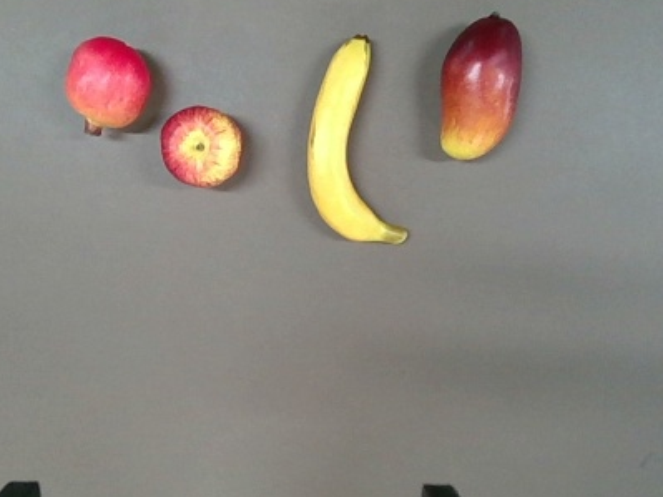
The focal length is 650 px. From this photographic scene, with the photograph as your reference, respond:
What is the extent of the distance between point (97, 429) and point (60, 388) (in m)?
0.06

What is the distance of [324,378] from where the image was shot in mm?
656

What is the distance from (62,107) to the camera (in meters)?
0.62

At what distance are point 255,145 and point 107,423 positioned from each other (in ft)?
1.09

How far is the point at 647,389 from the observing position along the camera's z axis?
653 millimetres

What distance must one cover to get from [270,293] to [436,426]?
0.22 meters

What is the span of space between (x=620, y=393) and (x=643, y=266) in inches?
4.98

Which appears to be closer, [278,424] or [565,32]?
[565,32]

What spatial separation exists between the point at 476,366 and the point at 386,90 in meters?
0.28

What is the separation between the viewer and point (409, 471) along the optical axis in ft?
2.19

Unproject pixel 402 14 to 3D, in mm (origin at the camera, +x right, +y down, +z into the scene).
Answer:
(64, -215, 609)

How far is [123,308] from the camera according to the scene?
648 millimetres

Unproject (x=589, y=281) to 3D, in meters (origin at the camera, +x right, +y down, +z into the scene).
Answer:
(0.245, 0.033, 0.640)

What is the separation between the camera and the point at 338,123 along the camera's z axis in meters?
0.59

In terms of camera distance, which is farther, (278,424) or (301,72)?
(278,424)

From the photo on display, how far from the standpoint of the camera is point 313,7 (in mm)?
609

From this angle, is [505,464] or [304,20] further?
[505,464]

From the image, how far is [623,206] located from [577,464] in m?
0.26

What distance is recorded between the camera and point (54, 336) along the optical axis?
0.65 metres

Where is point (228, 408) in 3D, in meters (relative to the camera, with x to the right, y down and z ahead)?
(-0.108, 0.167, 0.661)

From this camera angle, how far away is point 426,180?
2.064ft
